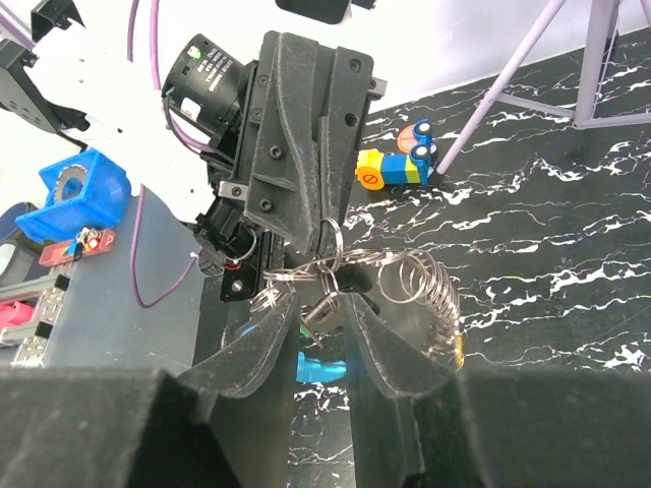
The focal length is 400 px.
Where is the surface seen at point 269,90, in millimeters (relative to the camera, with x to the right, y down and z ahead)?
(-31, -84, 214)

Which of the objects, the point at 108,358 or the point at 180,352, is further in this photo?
the point at 108,358

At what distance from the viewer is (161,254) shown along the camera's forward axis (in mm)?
799

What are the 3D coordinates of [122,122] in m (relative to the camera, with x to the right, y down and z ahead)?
(-0.190, -0.117, 0.369)

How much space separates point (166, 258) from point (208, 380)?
0.775m

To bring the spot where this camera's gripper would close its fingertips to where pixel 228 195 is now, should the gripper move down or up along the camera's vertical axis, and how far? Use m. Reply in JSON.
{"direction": "up", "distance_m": 0.051}

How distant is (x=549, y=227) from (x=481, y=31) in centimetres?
37.4

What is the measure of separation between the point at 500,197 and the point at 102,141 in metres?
0.523

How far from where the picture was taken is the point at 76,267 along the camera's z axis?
0.890 m

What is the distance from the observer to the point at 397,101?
0.750 m

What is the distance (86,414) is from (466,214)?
59.3cm

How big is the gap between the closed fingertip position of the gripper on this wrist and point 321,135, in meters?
0.091

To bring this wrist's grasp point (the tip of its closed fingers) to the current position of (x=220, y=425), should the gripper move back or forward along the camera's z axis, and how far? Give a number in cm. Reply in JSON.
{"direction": "back", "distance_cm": 10.1}

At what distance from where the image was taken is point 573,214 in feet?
1.700

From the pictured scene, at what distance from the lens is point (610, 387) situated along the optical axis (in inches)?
1.27

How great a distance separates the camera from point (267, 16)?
0.664m

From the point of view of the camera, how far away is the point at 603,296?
45.7cm

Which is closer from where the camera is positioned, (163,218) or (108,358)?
(108,358)

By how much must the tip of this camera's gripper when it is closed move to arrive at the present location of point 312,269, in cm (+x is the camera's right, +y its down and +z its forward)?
(-0.4, -1.0, 2.1)

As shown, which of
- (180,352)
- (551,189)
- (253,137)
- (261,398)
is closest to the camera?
(261,398)

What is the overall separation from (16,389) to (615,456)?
1.84 inches

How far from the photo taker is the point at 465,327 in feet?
1.642

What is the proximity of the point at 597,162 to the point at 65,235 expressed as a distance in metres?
1.065

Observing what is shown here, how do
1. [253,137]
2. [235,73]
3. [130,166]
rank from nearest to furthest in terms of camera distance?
[253,137]
[235,73]
[130,166]

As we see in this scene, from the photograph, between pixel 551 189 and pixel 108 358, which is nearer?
pixel 551 189

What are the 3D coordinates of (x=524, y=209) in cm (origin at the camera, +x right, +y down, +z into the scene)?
(27.3, -5.2, 54.6)

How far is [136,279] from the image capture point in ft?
2.598
